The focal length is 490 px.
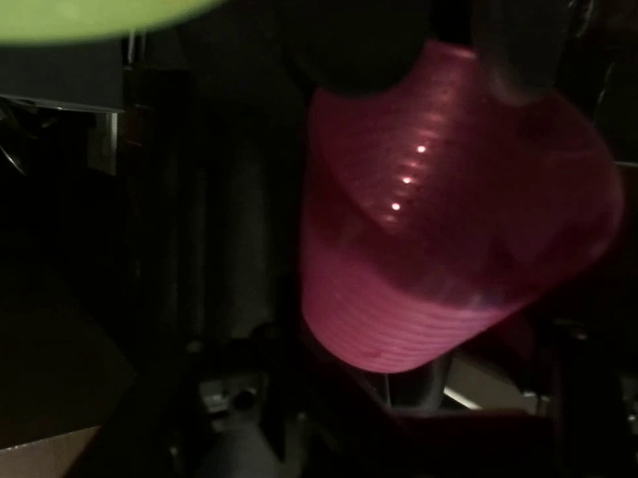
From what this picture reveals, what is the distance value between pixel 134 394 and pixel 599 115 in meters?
0.221

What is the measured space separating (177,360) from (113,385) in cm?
57.6

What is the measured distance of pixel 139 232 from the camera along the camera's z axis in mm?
632

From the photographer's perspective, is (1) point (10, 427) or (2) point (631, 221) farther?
(1) point (10, 427)

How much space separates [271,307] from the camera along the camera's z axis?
0.930ft

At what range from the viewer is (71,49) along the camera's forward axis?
1.127 feet

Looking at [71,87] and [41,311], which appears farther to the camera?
[41,311]

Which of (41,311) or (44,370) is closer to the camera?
(44,370)

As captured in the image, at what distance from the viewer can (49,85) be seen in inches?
13.23

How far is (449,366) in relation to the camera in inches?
10.19

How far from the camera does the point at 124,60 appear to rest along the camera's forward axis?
1.234ft

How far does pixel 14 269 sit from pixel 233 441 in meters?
0.874

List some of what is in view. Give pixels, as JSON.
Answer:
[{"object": "pink cup", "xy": [435, 233]}]

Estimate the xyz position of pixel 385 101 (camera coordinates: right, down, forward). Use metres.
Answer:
(0.019, -0.039, 0.140)

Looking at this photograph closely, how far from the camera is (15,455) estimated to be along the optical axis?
480 mm

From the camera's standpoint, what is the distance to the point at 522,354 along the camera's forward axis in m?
0.135

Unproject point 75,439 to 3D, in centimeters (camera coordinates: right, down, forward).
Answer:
(-26.3, 21.6, 51.5)

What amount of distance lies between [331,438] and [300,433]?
0.021m
